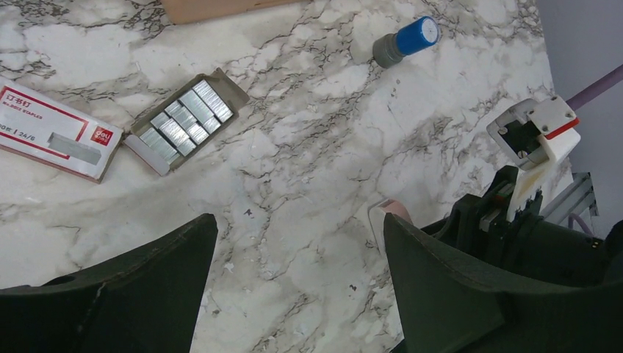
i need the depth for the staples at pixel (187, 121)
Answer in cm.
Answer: ~23.5 centimetres
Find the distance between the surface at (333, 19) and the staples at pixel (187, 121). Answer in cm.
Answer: ~18.2 centimetres
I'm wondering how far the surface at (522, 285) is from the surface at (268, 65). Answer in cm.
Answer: ~26.2 centimetres
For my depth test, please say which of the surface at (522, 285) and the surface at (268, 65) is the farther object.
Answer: The surface at (268, 65)
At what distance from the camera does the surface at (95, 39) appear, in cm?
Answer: ~21.6 centimetres
